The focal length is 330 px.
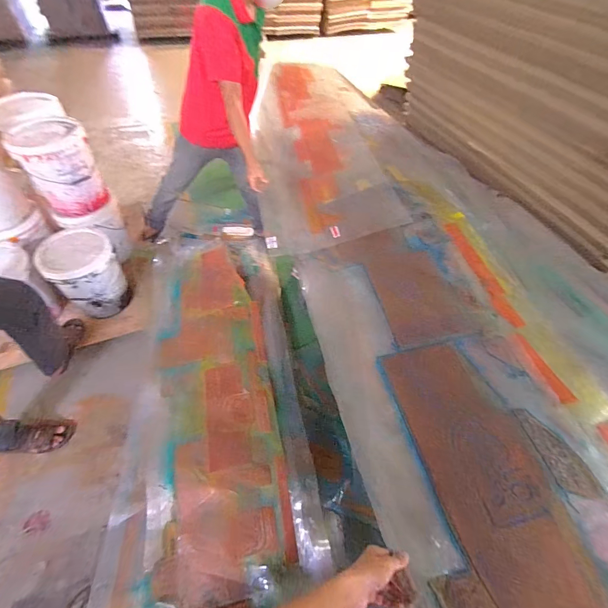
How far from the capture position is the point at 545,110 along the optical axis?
135.3cm

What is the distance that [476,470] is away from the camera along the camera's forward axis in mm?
677

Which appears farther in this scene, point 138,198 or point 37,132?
point 138,198

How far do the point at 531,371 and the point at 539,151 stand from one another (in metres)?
1.140

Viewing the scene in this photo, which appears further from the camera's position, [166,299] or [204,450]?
[166,299]

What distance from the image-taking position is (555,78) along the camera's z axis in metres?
1.288

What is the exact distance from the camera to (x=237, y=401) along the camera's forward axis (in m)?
1.358

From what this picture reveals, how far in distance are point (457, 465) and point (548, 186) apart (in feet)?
4.377

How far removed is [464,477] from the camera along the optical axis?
26.54 inches

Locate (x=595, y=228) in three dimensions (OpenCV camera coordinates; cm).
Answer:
(108.6, -28.2, 121.2)

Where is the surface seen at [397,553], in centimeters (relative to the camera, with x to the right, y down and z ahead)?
(15.6, 41.7, 54.4)

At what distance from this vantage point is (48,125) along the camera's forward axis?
1421mm

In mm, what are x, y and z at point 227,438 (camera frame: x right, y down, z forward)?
(-296, 518, 1258)

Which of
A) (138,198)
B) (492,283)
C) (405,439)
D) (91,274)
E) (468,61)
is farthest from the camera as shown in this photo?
(138,198)

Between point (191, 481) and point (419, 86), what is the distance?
2202 millimetres

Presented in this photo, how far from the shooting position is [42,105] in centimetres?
149.6

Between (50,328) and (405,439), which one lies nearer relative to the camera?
(405,439)

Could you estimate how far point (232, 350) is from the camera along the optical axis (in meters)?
1.500

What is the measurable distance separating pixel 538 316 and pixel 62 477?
176.2 cm

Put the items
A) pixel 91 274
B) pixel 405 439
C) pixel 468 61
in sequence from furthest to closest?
pixel 468 61
pixel 91 274
pixel 405 439

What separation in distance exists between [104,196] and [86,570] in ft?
5.120

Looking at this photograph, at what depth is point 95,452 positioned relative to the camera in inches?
52.48

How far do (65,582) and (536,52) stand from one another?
264.0 cm
